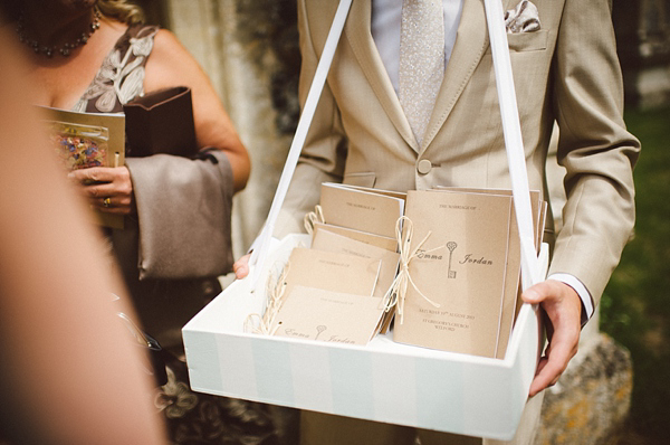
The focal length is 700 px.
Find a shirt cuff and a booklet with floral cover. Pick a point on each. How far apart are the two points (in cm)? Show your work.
Shirt cuff: pixel (580, 292), depth ≈ 95.3 cm
Booklet with floral cover: pixel (87, 144), depth ≈ 111.7 cm
Offset across the image ≈ 76.6 cm
Depth offset = 111.7 − 95.3 = 16.4 cm
Straight-line distance = √(offset across the image² + depth offset²) = √(76.6² + 16.4²) = 78.3 cm
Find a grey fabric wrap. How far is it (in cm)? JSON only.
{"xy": [182, 216], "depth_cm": 122.5}
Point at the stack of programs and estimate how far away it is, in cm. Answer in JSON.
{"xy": [462, 271], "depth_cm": 97.6}
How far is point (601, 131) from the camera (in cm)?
101.7
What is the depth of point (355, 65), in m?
1.105
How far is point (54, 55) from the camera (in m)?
1.098
